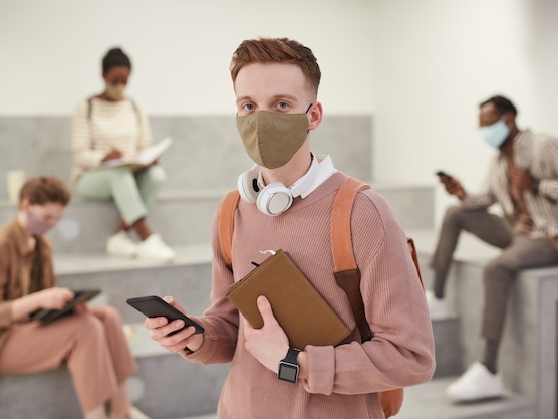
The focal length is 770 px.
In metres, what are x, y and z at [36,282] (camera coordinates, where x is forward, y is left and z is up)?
(3.08, 0.98, -0.29)

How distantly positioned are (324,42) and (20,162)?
2.20m

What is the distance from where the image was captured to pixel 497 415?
3248 millimetres

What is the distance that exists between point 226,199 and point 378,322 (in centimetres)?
36

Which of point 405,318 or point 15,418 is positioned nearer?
point 405,318

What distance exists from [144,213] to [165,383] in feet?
3.70

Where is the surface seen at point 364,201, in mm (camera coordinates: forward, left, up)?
(1234, -138, 13)

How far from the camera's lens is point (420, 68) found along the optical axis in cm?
503

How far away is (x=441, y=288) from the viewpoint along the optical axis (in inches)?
147

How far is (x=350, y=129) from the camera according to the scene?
5477 millimetres

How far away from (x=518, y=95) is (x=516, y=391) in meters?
1.62

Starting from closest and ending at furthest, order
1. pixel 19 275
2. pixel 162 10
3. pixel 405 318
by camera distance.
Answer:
pixel 405 318 < pixel 19 275 < pixel 162 10

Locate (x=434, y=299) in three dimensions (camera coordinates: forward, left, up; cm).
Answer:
(375, -76, -44)

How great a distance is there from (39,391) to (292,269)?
2.10 metres

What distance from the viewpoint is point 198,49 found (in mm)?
5066

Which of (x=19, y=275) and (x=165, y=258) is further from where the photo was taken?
(x=165, y=258)

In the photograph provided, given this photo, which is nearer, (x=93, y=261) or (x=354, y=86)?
(x=93, y=261)

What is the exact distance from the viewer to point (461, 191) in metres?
3.59

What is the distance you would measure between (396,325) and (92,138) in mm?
3477

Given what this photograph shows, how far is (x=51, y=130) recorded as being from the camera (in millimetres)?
4758

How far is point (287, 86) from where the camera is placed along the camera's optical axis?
123cm

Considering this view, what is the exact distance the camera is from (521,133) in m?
3.46

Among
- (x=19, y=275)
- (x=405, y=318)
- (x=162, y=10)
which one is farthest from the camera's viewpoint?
(x=162, y=10)
